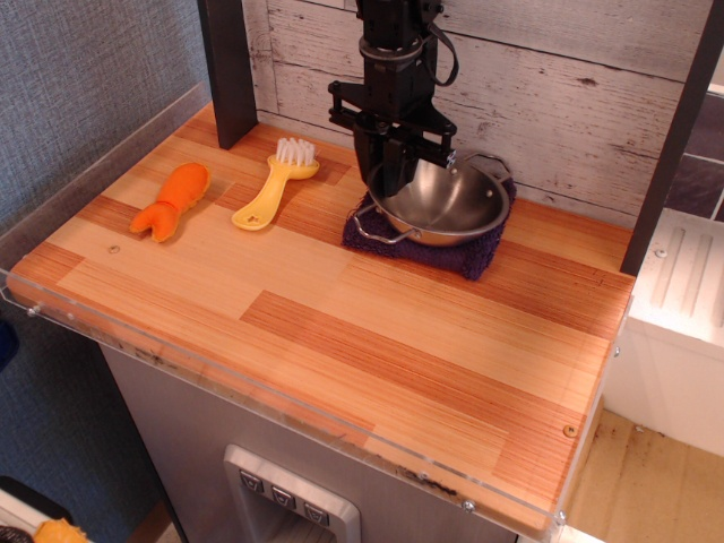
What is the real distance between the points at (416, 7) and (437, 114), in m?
0.072
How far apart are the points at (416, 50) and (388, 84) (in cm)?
2.8
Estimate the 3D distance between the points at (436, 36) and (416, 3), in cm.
4.0
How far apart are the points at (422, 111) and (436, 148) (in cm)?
2.6
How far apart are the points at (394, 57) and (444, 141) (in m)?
0.065
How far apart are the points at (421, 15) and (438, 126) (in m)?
0.071
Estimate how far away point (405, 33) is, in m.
0.411
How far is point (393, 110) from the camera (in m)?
0.448
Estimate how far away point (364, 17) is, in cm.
41.4
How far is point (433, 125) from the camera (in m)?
0.445
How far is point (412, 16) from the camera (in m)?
0.412
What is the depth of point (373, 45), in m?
0.424
